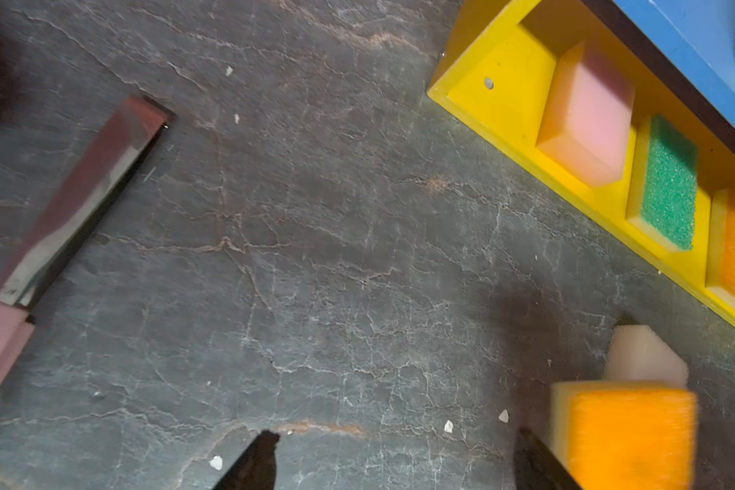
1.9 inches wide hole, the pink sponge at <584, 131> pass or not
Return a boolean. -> False
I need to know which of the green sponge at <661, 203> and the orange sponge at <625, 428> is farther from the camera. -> the green sponge
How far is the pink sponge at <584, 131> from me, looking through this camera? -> 12.0 inches, roughly.
